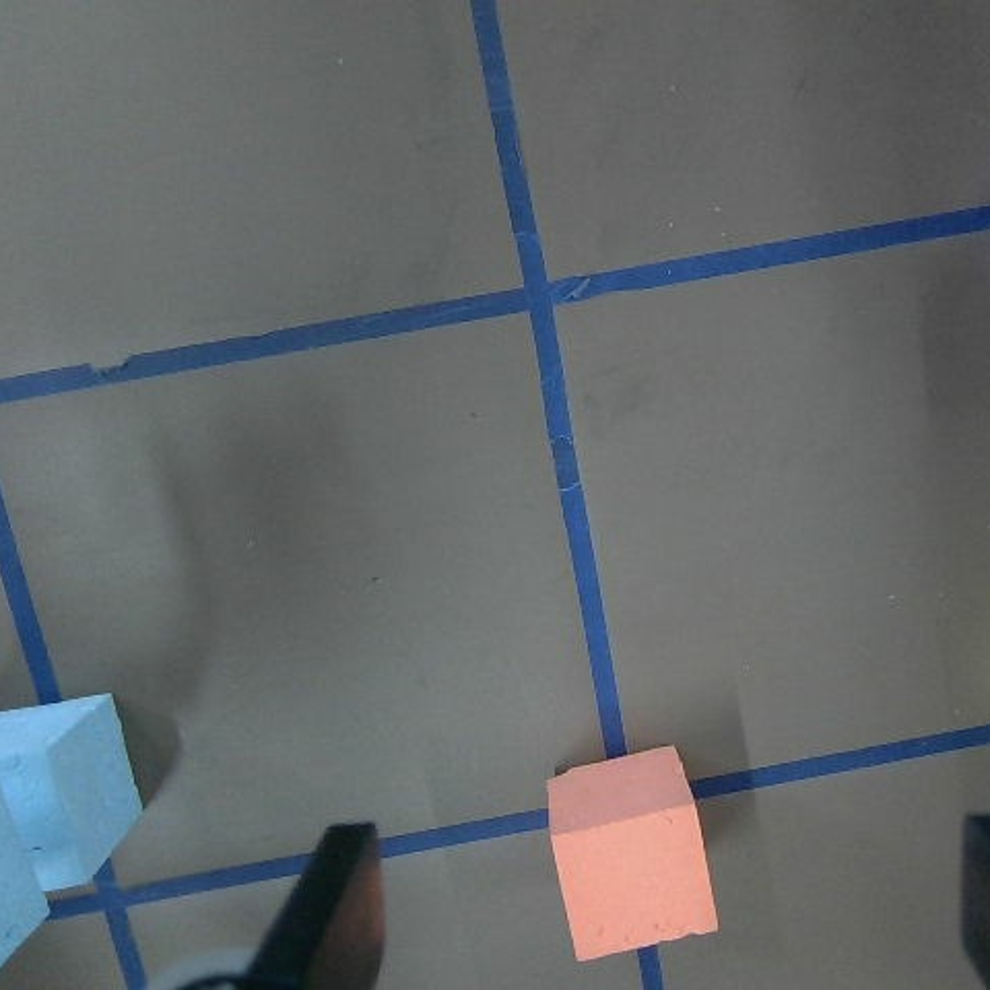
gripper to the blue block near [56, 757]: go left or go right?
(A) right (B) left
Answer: (B) left
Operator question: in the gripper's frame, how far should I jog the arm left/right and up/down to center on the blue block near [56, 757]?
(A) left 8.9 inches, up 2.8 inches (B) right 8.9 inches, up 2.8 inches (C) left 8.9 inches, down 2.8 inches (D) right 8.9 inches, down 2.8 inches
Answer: (C) left 8.9 inches, down 2.8 inches
